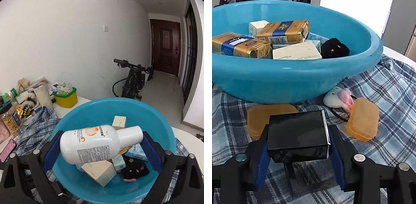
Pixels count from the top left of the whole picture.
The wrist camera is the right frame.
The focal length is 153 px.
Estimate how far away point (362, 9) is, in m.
1.468
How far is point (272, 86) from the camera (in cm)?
14.7
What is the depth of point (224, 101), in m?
0.185
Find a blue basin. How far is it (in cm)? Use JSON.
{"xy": [272, 80], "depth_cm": 11.0}
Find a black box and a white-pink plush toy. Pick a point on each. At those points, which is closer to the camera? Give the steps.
Black box: pixel (297, 132), depth ≈ 10.0 cm
White-pink plush toy: pixel (337, 97), depth ≈ 20.8 cm
Comparison: 10.0 < 20.8
Closer to the camera: black box
